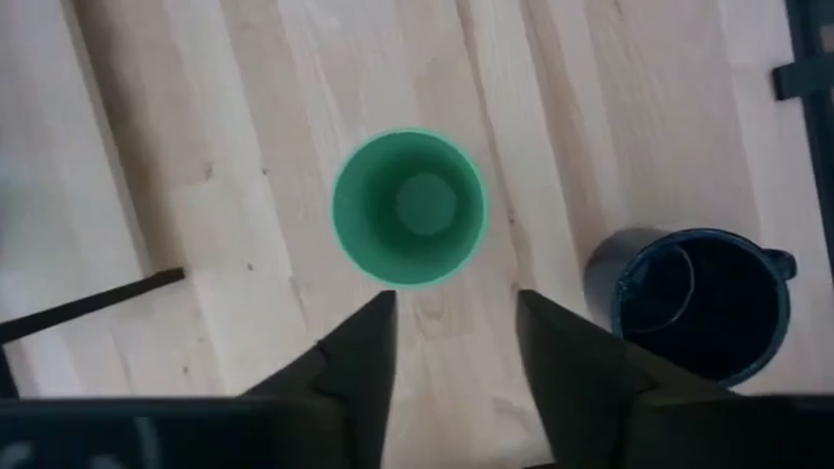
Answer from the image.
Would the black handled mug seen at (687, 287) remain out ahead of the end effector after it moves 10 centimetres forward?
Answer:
Yes
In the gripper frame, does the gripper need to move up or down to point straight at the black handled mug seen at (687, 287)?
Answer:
Down
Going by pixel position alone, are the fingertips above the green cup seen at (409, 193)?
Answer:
No
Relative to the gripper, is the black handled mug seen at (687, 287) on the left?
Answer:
No
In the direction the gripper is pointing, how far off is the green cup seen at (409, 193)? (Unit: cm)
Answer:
24.1 centimetres
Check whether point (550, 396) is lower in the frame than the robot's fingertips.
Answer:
Yes
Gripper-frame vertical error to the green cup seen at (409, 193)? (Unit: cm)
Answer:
2.8 centimetres down
